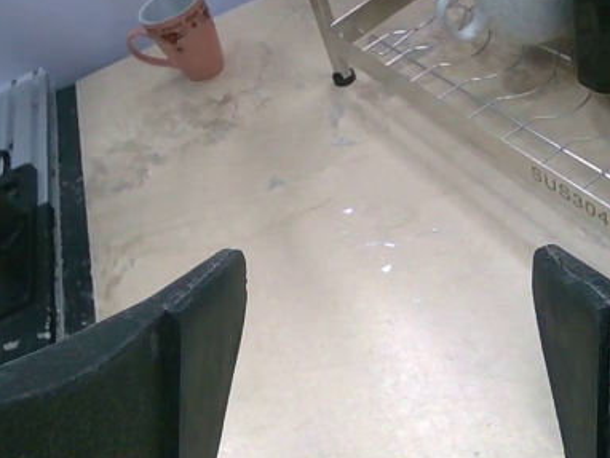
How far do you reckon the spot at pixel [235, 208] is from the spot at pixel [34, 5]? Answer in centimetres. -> 41.2 centimetres
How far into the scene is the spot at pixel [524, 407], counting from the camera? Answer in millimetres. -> 374 millimetres
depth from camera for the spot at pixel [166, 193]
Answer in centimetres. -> 62.0 centimetres
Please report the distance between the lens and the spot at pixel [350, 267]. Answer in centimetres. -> 48.7 centimetres
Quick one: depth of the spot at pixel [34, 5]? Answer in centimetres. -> 77.6 centimetres
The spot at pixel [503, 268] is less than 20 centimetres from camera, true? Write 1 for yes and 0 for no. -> 0
